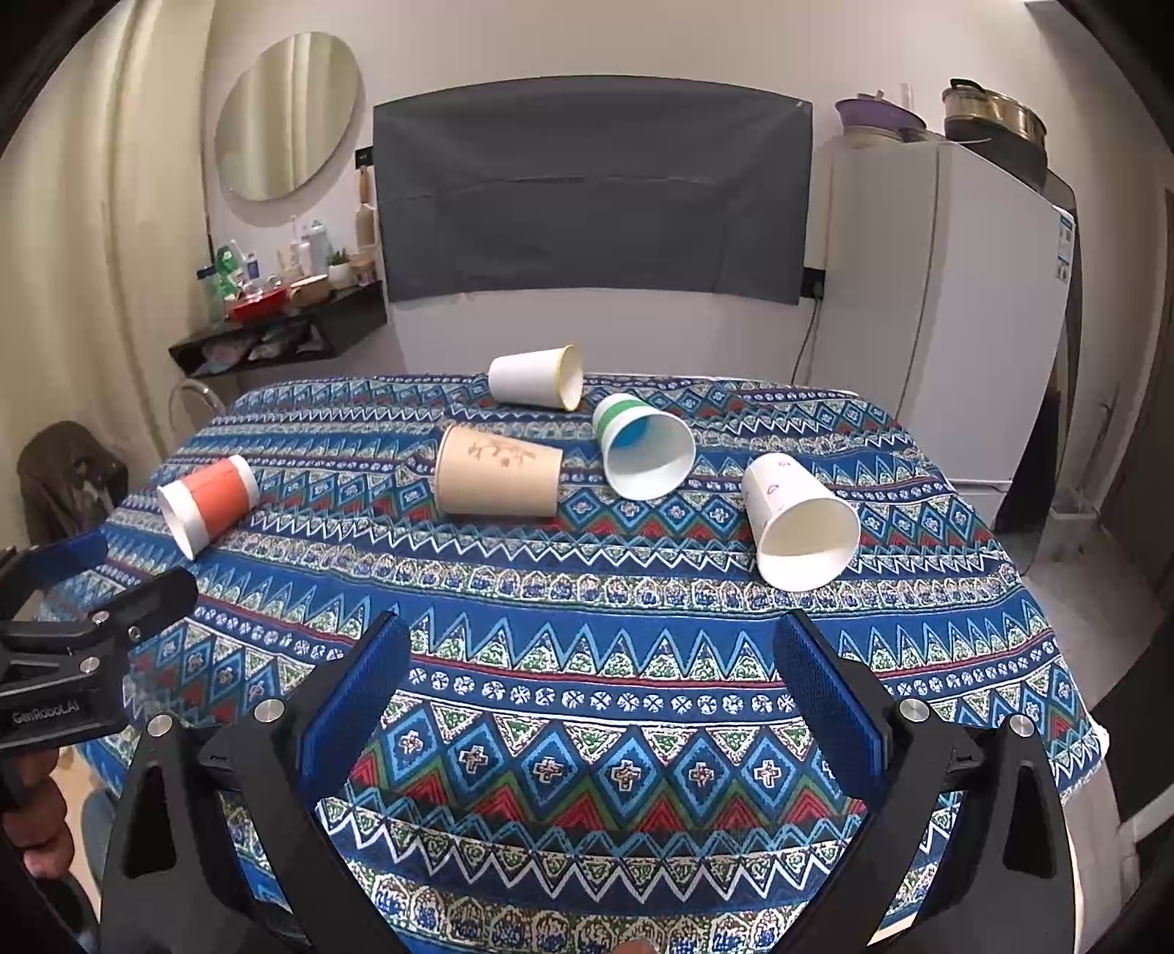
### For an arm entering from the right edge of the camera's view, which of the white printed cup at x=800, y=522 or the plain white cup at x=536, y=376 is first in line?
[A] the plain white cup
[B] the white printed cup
B

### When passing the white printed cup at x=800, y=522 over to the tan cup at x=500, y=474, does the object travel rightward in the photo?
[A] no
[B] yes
A

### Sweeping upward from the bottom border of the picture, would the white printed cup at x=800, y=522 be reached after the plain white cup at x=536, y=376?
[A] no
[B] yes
A

